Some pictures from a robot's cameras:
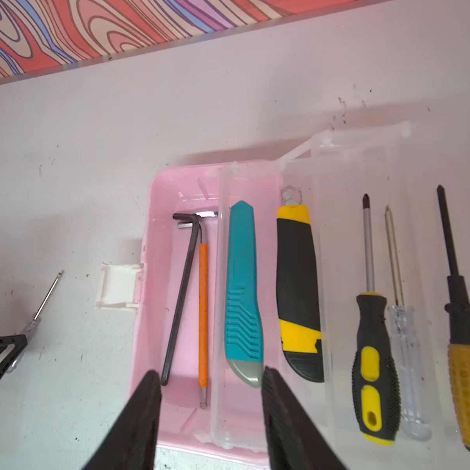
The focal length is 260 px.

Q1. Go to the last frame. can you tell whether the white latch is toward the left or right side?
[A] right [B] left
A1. [B]

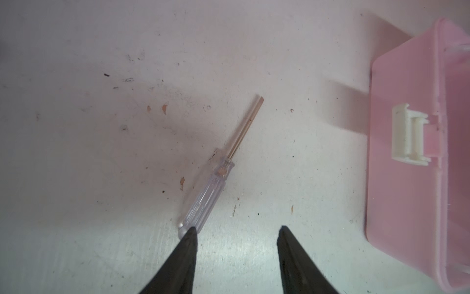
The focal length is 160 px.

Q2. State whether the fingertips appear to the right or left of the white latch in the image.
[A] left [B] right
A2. [A]

